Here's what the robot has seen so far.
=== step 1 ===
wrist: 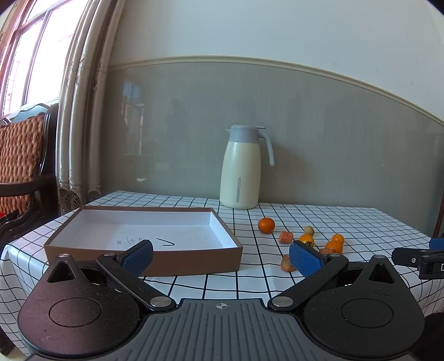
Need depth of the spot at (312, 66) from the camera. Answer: 71.3 centimeters.
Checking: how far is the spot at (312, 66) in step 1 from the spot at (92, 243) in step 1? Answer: 98.5 centimeters.
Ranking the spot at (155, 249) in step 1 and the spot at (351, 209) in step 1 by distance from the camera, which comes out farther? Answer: The spot at (351, 209) in step 1.
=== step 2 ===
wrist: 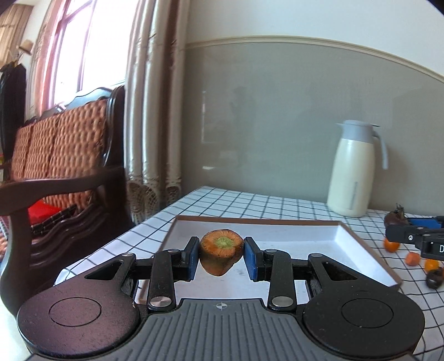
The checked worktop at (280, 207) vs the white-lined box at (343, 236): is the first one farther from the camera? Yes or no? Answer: Yes.
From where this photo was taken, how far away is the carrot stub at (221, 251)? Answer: 13.2 centimeters.
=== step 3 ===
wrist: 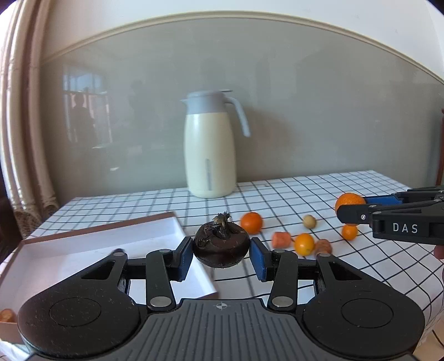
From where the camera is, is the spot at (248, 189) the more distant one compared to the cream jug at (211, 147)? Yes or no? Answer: Yes.
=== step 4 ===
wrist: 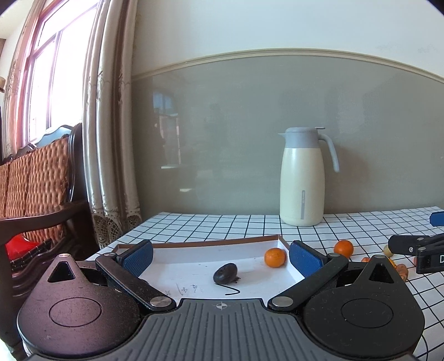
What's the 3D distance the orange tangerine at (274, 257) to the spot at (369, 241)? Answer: 27.0 centimeters.
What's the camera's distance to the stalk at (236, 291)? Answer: 30.7 centimeters.
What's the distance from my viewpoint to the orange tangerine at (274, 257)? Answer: 35.7 centimeters.
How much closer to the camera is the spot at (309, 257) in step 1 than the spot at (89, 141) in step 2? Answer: 61.1 centimeters.
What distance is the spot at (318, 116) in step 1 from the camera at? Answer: 74.4 centimeters.
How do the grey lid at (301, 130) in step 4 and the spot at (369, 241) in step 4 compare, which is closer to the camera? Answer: The spot at (369, 241) in step 4.
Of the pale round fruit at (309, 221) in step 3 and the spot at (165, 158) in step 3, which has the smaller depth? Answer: The pale round fruit at (309, 221) in step 3.
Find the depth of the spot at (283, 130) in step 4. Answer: 64.3 centimeters.
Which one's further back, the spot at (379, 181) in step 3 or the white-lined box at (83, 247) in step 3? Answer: The spot at (379, 181) in step 3.
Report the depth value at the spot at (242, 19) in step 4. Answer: 59.5 centimeters.
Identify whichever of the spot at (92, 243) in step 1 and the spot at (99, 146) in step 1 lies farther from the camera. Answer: The spot at (99, 146) in step 1.
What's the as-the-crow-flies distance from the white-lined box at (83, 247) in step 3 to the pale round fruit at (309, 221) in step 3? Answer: 43.0 centimeters.
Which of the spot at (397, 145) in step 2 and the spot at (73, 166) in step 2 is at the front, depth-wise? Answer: The spot at (397, 145) in step 2.
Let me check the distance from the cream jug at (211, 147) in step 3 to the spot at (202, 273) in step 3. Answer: 33.6 centimeters.
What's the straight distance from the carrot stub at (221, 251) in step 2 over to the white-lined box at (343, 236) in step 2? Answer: 34.0 centimeters.
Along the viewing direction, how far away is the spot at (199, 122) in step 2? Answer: 73.9 centimeters.
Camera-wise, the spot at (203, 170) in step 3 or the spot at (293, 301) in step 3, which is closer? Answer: The spot at (293, 301) in step 3.
